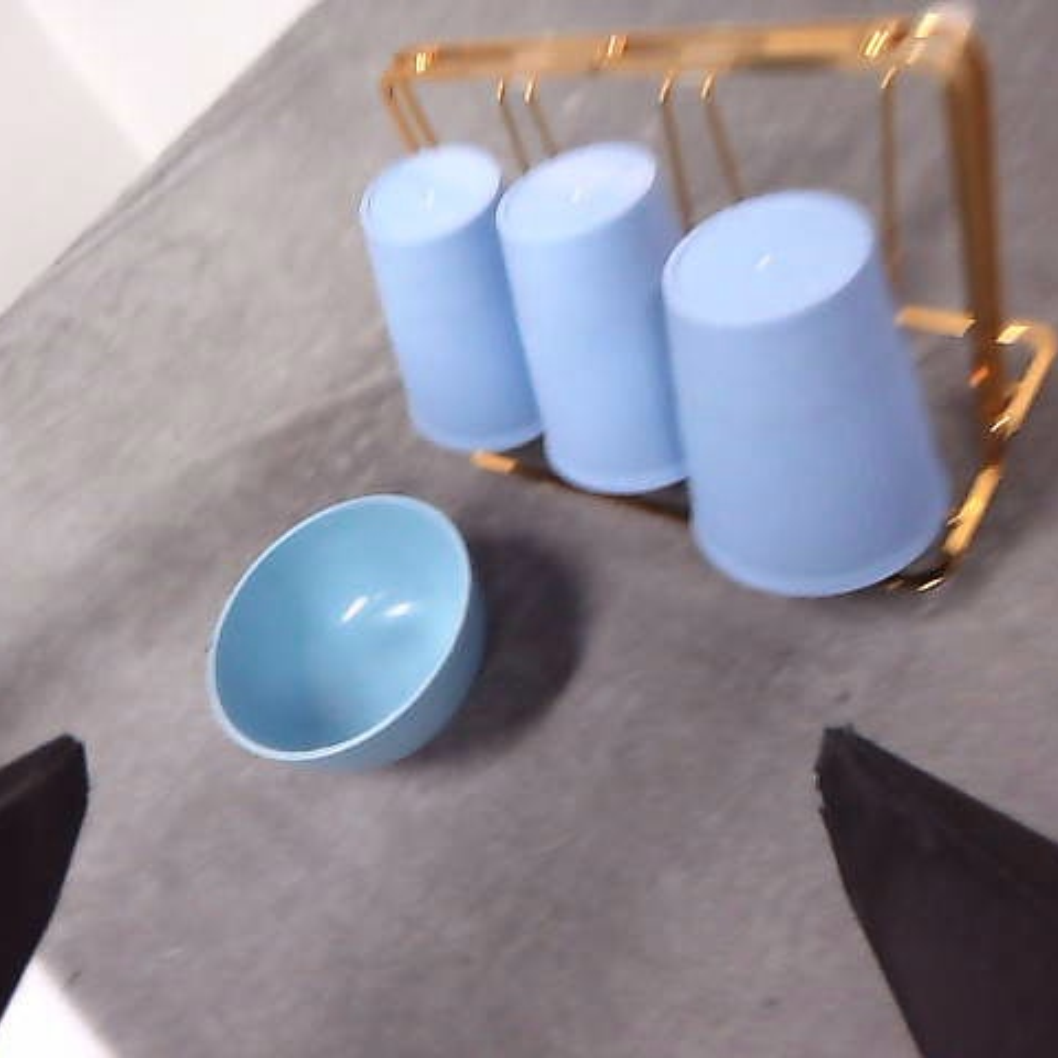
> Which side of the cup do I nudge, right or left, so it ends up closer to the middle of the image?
right
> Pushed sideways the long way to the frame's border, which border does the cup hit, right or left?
left
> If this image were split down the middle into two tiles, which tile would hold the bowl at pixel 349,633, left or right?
left
